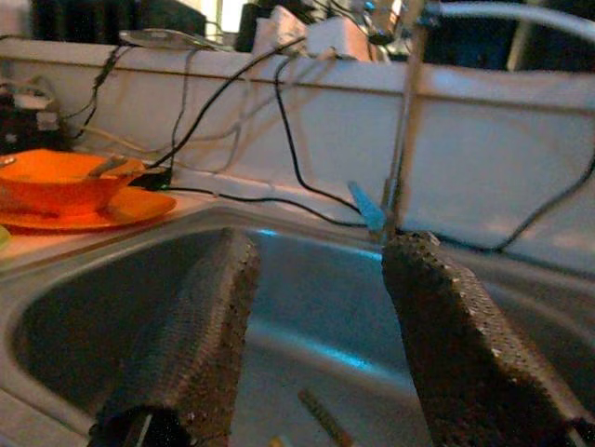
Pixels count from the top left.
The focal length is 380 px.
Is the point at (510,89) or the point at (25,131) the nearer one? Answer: point at (510,89)
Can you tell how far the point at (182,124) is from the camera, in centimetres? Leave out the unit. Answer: 65
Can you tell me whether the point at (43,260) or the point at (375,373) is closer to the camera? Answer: point at (43,260)
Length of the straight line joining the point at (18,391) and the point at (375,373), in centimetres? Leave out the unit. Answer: 41
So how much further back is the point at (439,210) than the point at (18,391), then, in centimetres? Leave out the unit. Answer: 32
